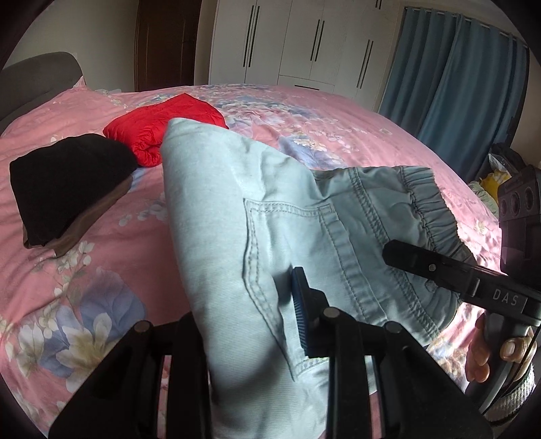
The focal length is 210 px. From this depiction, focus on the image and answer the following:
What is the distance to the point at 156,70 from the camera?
6.890ft

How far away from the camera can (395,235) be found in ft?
0.436

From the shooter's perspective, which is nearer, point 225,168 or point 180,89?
point 225,168

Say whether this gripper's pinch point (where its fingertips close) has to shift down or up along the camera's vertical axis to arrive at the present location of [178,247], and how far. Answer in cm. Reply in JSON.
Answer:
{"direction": "up", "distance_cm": 2.3}

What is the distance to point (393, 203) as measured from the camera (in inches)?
5.57

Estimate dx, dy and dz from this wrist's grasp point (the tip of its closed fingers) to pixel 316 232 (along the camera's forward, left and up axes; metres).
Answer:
(0.012, -0.032, 0.027)

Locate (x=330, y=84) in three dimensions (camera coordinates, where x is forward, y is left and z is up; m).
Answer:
(2.127, -0.743, 1.705)

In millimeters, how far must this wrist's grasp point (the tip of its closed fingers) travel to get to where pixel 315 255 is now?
32

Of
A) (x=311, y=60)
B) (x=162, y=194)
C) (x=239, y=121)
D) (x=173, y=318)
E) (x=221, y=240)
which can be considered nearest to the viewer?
(x=221, y=240)

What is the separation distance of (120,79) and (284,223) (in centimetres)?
320.2

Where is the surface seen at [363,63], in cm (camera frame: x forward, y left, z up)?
(192.9, -121.0, 204.6)

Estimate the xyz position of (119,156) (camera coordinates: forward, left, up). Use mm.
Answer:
(268, 255, 108)

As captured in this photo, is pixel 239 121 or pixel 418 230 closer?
pixel 418 230

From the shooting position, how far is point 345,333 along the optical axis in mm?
62

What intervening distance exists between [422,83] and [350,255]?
9.008 feet

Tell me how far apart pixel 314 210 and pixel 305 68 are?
8.275ft

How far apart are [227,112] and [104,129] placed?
0.372m

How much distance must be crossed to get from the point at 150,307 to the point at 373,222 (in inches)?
9.07

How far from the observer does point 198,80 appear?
2.078 meters

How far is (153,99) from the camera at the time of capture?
79.3cm

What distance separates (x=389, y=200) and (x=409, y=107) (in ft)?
8.872

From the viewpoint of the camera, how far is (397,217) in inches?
5.36

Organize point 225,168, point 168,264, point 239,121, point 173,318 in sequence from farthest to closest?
point 239,121 > point 168,264 > point 173,318 > point 225,168

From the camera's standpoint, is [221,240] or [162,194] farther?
[162,194]

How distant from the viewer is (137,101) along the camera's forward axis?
779mm

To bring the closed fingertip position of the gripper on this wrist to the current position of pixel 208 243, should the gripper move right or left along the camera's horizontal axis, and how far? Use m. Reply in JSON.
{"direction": "left", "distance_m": 0.026}

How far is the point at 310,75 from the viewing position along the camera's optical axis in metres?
1.994
